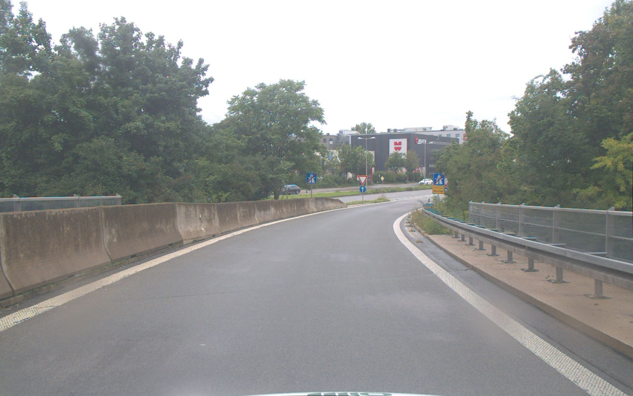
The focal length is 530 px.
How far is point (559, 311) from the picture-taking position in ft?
23.2

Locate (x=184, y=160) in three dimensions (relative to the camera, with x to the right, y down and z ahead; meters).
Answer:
(-4.70, -1.11, 18.21)

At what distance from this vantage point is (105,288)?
8053mm

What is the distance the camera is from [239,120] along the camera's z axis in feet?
120

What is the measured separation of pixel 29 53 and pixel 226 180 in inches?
669

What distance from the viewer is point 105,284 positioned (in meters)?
8.38

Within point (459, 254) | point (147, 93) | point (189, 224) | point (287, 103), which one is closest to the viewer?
point (459, 254)

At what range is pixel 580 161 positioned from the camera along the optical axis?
51.3 feet

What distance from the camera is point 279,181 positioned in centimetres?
3403

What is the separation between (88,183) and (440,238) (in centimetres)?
1078

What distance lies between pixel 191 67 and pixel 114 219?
424 inches

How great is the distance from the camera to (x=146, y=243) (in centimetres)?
1144

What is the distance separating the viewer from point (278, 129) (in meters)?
37.2

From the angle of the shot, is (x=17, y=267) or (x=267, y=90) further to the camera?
(x=267, y=90)

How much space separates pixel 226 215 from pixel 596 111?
1214 centimetres

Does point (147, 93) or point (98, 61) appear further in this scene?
point (147, 93)

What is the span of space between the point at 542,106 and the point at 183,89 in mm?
12278

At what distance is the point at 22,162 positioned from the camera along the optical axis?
57.1 feet

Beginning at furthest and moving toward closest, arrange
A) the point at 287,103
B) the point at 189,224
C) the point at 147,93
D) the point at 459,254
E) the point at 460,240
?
1. the point at 287,103
2. the point at 147,93
3. the point at 460,240
4. the point at 189,224
5. the point at 459,254

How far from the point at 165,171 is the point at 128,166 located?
131 cm

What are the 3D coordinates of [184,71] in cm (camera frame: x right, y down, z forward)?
(-489, -416, 1890)

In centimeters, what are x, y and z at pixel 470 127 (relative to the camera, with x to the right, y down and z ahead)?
(1002, -429, 3582)

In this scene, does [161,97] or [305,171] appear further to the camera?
[305,171]
